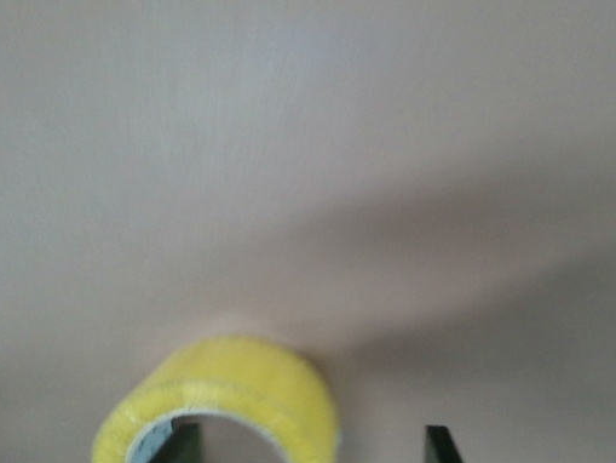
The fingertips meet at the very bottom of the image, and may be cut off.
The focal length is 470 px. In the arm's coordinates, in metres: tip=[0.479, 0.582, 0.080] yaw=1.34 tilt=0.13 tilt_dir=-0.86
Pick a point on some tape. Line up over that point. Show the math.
Tape: at (249, 381)
Spot straight below the gripper: (337, 353)
Error right in the image ~ -0.033 m
Error up in the image ~ 0.008 m, after correcting for the viewing angle (in raw pixels, the point is below the landing spot)
Image right, in the arm's axes = (cos(yaw), sin(yaw)) = (cos(1.34), sin(1.34)) = (0.229, 0.973)
Image up, in the arm's axes = (-sin(yaw), cos(yaw)) = (-0.973, 0.229)
Move = error right * image right + error up * image up = -0.033 * (0.229, 0.973) + 0.008 * (-0.973, 0.229) = (-0.015, -0.030) m
Target = tip + move = (0.479, 0.582) + (-0.015, -0.030) = (0.464, 0.552) m
Length of the move = sqrt((-0.015)**2 + (-0.030)**2) = 0.034 m
Lined up before the move (within 0.02 m)? 0.034 >= 0.02, so no
